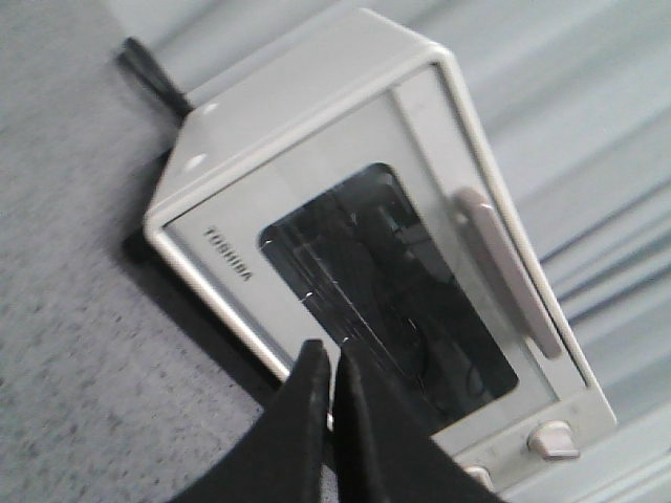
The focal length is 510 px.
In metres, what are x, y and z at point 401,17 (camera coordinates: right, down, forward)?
(0.073, -0.239, 0.585)

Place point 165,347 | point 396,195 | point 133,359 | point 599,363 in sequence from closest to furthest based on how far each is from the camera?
point 133,359 → point 165,347 → point 396,195 → point 599,363

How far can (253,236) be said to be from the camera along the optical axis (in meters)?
0.292

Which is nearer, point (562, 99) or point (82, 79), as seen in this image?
point (82, 79)

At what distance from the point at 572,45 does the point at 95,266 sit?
23.86 inches

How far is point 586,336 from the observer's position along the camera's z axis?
0.815 m

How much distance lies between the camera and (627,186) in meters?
0.728

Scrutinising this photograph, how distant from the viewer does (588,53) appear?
64.2cm

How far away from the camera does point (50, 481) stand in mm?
176

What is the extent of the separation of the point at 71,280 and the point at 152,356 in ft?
0.187

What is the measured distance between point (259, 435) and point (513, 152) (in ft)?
2.200

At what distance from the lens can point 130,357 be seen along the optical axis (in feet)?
0.820

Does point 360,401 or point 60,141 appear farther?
point 60,141

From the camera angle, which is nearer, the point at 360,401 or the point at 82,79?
the point at 360,401

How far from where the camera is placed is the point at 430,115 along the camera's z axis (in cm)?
28.0

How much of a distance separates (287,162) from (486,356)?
0.212 meters

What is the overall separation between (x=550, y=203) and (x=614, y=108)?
146 mm

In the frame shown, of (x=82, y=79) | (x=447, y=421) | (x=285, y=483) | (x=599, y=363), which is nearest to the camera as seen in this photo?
(x=285, y=483)

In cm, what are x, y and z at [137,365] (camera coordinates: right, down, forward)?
(-9.7, 6.7, 25.2)

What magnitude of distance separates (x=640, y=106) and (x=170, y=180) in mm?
637

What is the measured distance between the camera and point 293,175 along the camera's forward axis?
28.4cm

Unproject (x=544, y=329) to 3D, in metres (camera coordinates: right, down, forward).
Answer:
(0.138, 0.067, 0.342)

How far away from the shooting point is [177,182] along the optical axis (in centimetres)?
29.0
